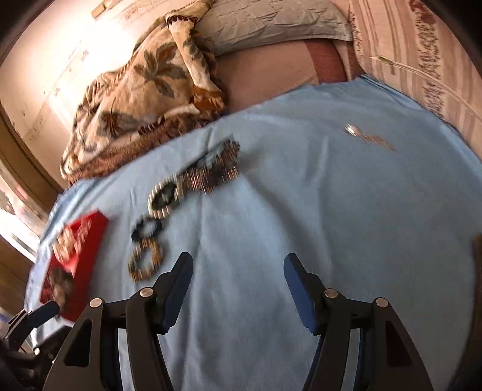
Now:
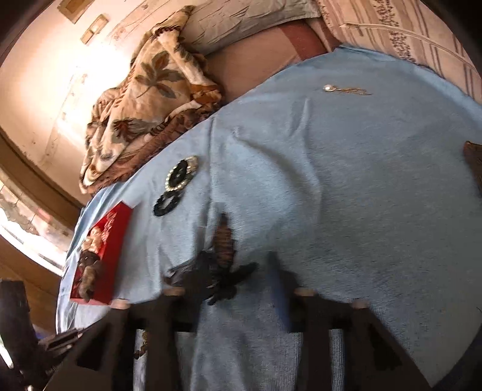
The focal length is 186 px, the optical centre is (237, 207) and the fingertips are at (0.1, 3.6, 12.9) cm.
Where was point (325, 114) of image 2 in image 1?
[345, 166]
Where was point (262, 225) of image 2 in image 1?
[258, 299]
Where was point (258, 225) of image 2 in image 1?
[253, 297]
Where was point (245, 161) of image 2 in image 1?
[244, 204]
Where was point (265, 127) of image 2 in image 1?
[273, 163]
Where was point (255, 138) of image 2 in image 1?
[260, 175]
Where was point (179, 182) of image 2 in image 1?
[164, 206]
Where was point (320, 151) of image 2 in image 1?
[336, 218]
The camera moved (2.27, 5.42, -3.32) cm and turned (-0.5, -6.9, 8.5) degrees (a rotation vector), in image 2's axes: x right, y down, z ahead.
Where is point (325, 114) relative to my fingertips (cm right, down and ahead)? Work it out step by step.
Match in image 1: (345, 166)
Lens distortion: large, but it has little effect on this depth
Without the rotation = (345, 166) rotated by (0.5, 6.9, -8.5) degrees = (369, 142)
Disparity in x = 369 - 325 = 44 px
Pixels from centre = 369 - 237 = 132 px
Depth = (focal length * move right - pixels from centre * move ahead) / disparity = (186 * 2.27 - 132 * (-3.32)) / 44 = (422.22 - (-438.24)) / 44 = 860.46 / 44 = 19.6 cm
Right of the camera ≈ 11.2 cm
Down from the camera ≈ -12.0 cm
From the fingertips = (right, down, depth) - fingertips = (11.2, -12.0, 19.6) - (0.1, 3.6, 12.9) = (11.1, -15.6, 6.7) cm
Between the fingers? no
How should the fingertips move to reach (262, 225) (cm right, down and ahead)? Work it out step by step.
Match in image 1: (258, 299)
Lens distortion: too large to triangulate
Estimated depth ≈ 17.2 cm
Right of the camera = (x - centre x) * depth / focal length = (262 - 237) * 17.2 / 186 = 2.3 cm
Down from the camera = (y - centre y) * depth / focal length = (225 - 207) * 17.2 / 186 = 1.7 cm
From the fingertips = (right, down, depth) - fingertips = (2.3, 1.7, 17.2) - (0.1, 3.6, 12.9) = (2.2, -1.9, 4.3) cm
Between the fingers? no
